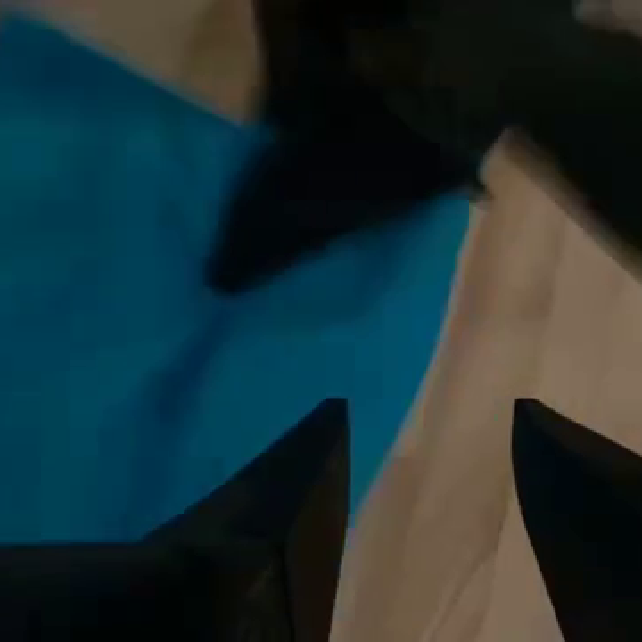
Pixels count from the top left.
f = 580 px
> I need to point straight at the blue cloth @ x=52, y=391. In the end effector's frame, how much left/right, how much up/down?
left 11.0 cm; down 2.1 cm
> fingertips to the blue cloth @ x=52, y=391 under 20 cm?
yep
